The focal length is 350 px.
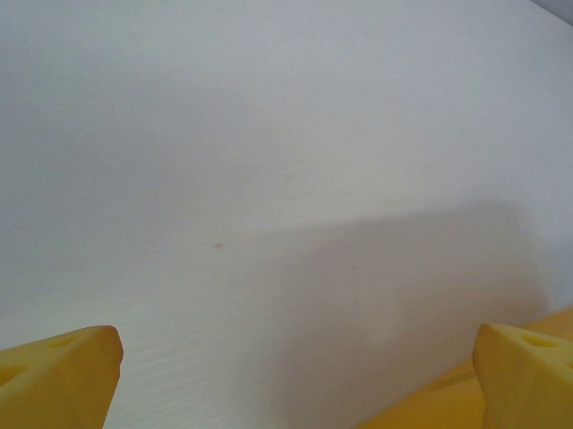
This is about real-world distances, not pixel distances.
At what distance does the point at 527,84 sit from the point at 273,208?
1.333 feet

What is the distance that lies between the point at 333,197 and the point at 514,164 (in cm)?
25.1

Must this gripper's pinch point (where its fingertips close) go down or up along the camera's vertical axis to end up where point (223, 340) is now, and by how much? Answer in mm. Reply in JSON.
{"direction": "down", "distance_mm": 24}

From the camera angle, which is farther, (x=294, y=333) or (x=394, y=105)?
(x=394, y=105)

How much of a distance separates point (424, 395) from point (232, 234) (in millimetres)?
154

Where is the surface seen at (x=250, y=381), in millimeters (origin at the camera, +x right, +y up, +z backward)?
(-16, -78, -164)

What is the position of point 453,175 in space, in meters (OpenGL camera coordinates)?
(0.141, 0.032, -0.291)

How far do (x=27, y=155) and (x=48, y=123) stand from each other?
0.016 metres

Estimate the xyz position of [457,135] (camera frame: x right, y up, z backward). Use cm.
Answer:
(15.4, 7.0, -30.8)

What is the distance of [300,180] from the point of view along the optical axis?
8.06 inches

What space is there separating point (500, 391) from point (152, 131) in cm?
16.1

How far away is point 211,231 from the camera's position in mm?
170

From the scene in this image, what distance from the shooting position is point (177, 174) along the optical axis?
16.7cm

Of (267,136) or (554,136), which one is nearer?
(267,136)

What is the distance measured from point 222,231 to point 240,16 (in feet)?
0.428

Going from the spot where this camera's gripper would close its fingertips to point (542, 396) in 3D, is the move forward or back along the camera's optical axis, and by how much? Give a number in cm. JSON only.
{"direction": "back", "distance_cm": 2.4}

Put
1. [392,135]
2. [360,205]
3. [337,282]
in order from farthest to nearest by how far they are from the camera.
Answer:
[392,135], [360,205], [337,282]

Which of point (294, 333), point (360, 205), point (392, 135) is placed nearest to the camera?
point (294, 333)

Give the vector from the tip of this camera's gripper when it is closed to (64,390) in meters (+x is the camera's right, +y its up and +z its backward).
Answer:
(-0.048, -0.002, 0.020)

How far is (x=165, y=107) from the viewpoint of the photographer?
0.170 meters

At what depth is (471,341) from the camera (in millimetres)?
258

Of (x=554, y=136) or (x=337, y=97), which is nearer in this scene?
(x=337, y=97)

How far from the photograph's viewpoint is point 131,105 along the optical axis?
0.529ft

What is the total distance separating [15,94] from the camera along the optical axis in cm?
13.8

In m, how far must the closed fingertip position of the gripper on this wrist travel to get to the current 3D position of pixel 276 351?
0.088

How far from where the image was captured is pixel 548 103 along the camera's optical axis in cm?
44.0

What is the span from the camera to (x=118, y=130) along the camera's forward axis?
0.512 ft
